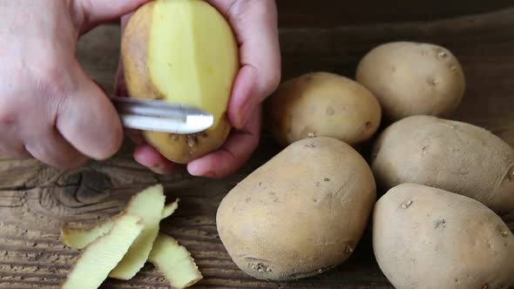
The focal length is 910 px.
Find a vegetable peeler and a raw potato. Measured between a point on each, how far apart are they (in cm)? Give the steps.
Vegetable peeler: at (161, 116), depth: about 47.1 cm
Raw potato: at (298, 211), depth: about 45.5 cm
Difference across the image: about 8.5 cm
Depth difference = 47.1 - 45.5 = 1.6 cm
Distance = sqrt(difference across the image^2 + depth difference^2) = sqrt(8.5^2 + 1.6^2) = 8.6 cm
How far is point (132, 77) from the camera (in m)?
0.485
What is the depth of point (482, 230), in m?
0.437
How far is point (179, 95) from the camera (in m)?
0.475
